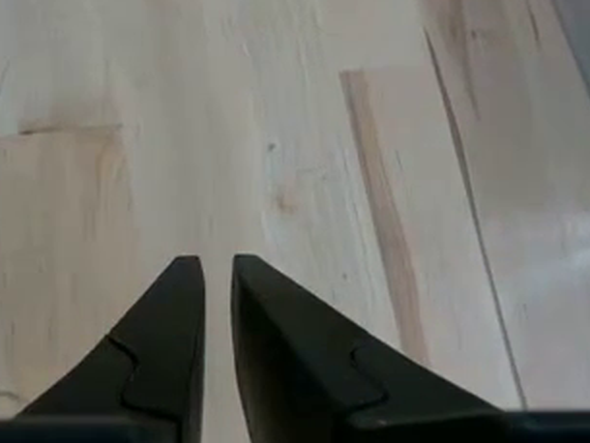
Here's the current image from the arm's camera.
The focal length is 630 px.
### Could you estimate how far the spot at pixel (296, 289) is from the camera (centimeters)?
Close to 9 cm.

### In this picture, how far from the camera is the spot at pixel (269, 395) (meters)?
I'd say 0.08 m.

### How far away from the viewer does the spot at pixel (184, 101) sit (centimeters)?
Looks like 22 cm.

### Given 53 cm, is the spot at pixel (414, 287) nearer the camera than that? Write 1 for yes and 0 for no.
1

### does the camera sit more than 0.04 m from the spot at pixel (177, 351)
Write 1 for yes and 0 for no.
1

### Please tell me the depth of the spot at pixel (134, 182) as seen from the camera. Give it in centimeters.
Around 21 cm.

